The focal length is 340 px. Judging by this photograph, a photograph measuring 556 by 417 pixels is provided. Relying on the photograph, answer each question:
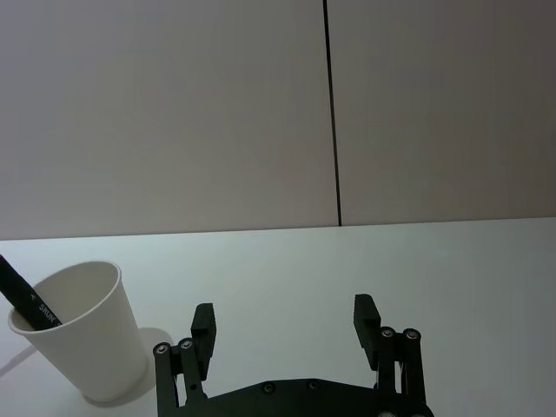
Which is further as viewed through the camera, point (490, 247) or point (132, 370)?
point (490, 247)

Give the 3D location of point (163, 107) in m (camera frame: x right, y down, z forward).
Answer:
(-0.154, -0.139, 0.465)

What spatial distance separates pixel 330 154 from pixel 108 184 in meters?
0.354

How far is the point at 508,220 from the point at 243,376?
0.422 metres

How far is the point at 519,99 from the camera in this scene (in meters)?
0.401

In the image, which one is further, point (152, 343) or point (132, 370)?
point (152, 343)

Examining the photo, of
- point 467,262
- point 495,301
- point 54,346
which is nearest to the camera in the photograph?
point 54,346

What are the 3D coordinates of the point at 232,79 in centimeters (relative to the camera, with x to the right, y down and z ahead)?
(-5.6, -16.5, 43.4)

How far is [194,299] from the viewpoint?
444 mm

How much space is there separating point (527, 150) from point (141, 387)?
532mm

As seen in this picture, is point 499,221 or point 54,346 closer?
point 54,346

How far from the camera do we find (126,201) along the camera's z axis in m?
0.561

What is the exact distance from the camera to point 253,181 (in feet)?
1.673

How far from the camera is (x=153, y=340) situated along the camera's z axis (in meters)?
0.395

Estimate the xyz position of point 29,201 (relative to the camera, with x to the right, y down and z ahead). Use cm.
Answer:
(-42.5, -1.2, 58.5)

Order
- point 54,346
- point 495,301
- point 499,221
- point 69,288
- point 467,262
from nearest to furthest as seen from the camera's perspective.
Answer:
point 54,346 < point 69,288 < point 495,301 < point 467,262 < point 499,221

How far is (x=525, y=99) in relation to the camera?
1.313 feet

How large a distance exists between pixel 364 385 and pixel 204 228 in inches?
13.59

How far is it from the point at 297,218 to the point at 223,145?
15.8 cm

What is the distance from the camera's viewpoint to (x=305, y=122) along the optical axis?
0.451m

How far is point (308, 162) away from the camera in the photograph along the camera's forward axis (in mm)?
482

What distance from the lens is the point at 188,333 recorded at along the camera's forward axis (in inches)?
15.76

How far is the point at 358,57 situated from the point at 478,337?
33.4cm
